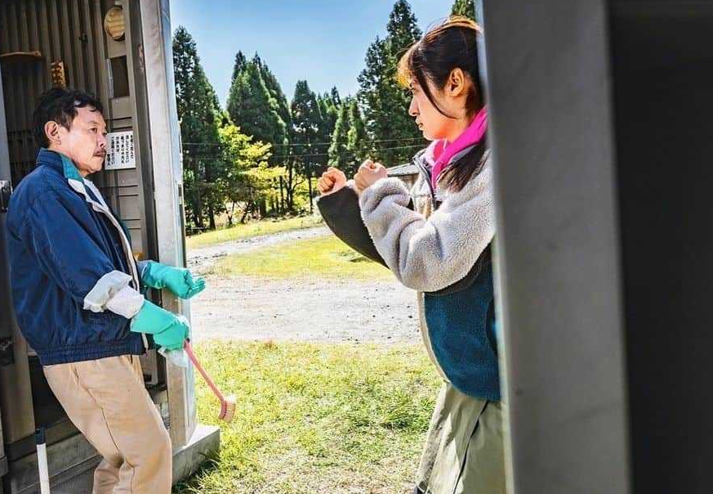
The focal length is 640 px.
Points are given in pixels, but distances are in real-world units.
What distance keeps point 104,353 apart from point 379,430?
1.94 meters

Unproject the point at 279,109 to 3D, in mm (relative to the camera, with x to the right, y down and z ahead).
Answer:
(-3613, -6484, 30592)

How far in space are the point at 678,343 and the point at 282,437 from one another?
3446 mm

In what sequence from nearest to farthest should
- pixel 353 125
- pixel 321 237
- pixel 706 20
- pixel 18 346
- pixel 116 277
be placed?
pixel 706 20 → pixel 116 277 → pixel 18 346 → pixel 321 237 → pixel 353 125

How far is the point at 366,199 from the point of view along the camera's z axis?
1.46 metres

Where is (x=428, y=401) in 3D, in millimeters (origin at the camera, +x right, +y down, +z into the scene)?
(466, 1002, 4147)

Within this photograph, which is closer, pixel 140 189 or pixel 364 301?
pixel 140 189

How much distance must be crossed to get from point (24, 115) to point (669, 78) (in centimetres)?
412

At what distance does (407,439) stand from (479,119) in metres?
2.57

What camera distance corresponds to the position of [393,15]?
2267 centimetres

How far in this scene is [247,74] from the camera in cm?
2961

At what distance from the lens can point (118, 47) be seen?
3.35 meters

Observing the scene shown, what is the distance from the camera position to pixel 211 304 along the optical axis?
10.5 metres

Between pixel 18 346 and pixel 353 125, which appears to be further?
pixel 353 125

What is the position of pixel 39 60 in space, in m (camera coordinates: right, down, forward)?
(-1.79, -1.05, 3.71)

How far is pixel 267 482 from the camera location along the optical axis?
3.15m

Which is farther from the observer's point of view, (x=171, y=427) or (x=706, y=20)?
(x=171, y=427)

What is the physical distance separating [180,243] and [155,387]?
0.87m

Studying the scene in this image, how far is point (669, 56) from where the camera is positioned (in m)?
0.46

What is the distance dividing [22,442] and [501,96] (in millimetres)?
2783

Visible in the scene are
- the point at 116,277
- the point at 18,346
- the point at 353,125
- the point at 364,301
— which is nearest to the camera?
the point at 116,277

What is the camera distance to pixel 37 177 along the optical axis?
2230mm

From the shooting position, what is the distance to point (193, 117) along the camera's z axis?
2451 centimetres
